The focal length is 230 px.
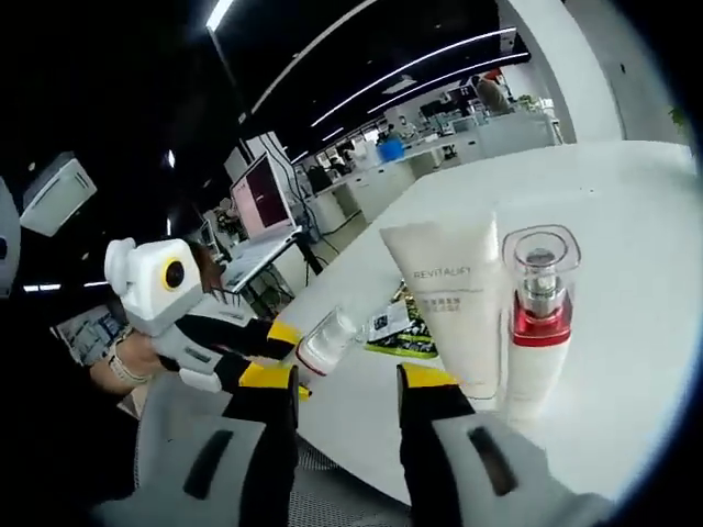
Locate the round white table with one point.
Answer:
[615,208]

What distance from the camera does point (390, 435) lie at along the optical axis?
181mm

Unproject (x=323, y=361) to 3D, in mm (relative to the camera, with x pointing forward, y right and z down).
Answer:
(138, -17, 63)

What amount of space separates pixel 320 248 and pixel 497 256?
340.0 cm

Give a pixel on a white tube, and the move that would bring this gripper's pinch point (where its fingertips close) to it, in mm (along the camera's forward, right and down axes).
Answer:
(449, 305), offset (-15, 41, -33)

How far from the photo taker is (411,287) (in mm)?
124

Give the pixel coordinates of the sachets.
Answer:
(402, 323)

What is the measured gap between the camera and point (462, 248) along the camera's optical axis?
95 mm

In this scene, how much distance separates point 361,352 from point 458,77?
5.550 m

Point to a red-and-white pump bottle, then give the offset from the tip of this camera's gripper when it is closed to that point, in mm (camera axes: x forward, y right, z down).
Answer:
[538,323], offset (-47, 79, -26)

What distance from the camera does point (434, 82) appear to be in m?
3.644

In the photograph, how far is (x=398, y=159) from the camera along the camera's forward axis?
2448 mm

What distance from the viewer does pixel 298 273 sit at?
212.8 centimetres

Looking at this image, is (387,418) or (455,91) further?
(455,91)

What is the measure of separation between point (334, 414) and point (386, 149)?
9.503 ft

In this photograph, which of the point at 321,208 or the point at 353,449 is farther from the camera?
the point at 321,208

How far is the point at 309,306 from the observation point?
50.3 cm

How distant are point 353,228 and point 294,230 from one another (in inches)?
114.27

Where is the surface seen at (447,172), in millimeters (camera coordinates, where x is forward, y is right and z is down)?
(926, 443, -407)

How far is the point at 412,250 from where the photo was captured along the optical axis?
4.43 inches

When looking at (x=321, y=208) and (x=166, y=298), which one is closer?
(x=166, y=298)
